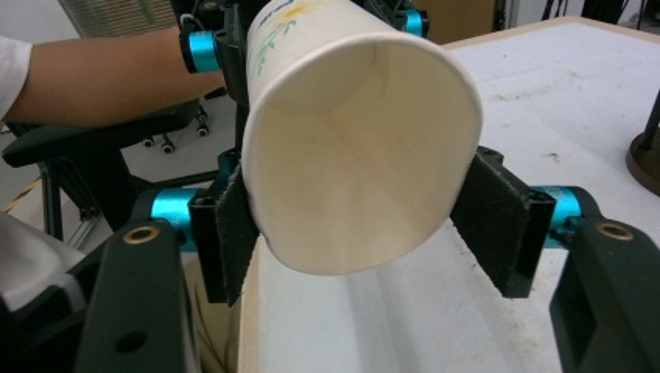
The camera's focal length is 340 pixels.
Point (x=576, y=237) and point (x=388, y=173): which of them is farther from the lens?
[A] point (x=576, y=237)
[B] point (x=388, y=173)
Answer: [B] point (x=388, y=173)
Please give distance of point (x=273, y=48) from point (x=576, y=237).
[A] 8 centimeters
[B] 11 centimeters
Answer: [A] 8 centimeters
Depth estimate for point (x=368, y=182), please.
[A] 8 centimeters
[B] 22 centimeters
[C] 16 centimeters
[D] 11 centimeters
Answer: [D] 11 centimeters
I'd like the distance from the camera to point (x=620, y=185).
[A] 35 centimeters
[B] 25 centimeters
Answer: [B] 25 centimeters
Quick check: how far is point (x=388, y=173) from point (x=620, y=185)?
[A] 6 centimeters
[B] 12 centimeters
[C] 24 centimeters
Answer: [C] 24 centimeters
